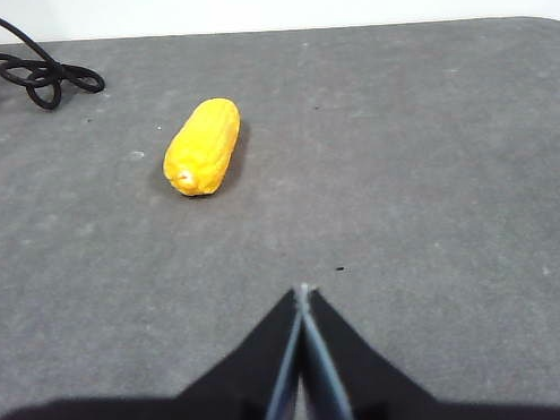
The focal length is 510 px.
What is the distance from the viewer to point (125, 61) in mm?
656

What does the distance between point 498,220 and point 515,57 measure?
348 millimetres

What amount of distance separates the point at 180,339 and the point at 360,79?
1.275ft

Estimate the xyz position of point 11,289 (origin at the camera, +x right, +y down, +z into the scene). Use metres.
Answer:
(-0.159, 0.047, 0.315)

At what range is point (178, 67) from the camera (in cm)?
62.6

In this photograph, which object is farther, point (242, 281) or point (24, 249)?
point (24, 249)

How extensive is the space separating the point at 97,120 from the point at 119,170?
4.36 inches

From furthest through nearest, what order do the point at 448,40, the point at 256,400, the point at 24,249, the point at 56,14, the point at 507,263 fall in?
1. the point at 56,14
2. the point at 448,40
3. the point at 24,249
4. the point at 507,263
5. the point at 256,400

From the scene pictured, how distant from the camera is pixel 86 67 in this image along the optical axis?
0.641 meters

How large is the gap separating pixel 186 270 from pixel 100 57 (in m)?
0.459

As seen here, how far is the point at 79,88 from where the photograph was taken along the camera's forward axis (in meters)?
0.583

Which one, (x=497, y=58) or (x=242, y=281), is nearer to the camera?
(x=242, y=281)

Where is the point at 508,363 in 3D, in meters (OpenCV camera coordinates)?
(0.113, 0.076, 0.249)

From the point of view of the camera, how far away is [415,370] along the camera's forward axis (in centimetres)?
24.9

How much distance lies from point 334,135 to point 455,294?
212mm

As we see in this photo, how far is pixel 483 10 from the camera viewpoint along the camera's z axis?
0.730 m

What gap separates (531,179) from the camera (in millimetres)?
381

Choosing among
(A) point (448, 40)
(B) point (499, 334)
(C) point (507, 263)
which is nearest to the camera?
(B) point (499, 334)

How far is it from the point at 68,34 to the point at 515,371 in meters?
0.727

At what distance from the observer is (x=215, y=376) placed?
0.285 feet

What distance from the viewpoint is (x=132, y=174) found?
16.51 inches

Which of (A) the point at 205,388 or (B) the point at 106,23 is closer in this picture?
(A) the point at 205,388

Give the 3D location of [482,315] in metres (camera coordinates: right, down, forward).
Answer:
(0.111, 0.058, 0.275)
